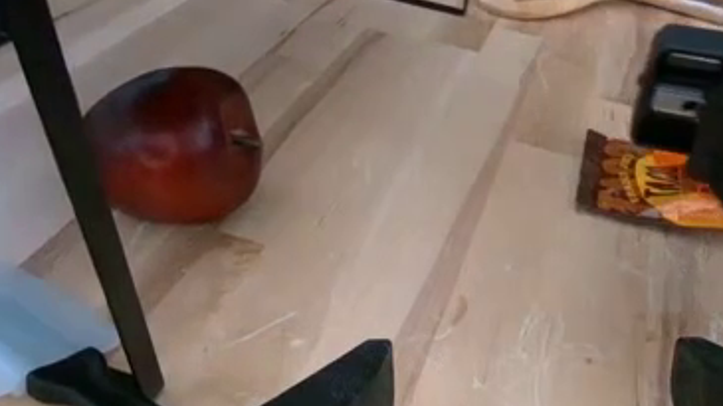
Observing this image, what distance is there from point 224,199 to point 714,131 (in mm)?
208

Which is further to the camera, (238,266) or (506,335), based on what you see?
(238,266)

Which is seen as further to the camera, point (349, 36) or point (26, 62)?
point (349, 36)

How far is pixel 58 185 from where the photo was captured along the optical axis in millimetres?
338

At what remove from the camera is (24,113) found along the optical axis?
38.6cm

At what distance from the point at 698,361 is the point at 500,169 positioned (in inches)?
10.95

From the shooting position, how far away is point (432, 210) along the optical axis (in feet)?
1.078

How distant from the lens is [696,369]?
0.087 metres

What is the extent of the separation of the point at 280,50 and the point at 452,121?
0.449 ft

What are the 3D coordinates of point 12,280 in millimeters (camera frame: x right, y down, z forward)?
(-138, 32, 278)

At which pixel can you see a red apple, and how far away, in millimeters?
(177, 145), 277 millimeters

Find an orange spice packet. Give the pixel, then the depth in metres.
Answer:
(664, 187), 0.339 metres

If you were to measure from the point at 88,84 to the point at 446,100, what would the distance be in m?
0.215

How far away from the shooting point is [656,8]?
57.8 centimetres

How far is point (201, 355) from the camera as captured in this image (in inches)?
9.98

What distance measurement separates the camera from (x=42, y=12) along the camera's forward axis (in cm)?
16.0

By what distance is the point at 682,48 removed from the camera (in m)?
0.230

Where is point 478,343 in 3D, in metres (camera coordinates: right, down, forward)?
(0.049, 0.059, 0.260)

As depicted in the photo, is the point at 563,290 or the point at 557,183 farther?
the point at 557,183
